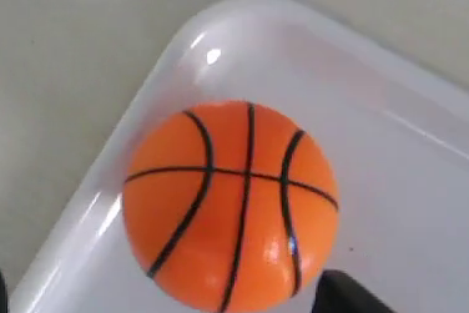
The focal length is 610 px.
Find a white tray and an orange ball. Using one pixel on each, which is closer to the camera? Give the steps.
White tray: pixel (442, 291), depth ~ 18.6 cm
Orange ball: pixel (230, 205), depth ~ 14.6 cm
Comparison: 14.6 < 18.6
Closer to the camera: orange ball
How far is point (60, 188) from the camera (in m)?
0.212
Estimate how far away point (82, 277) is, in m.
0.208
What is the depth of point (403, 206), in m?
0.190
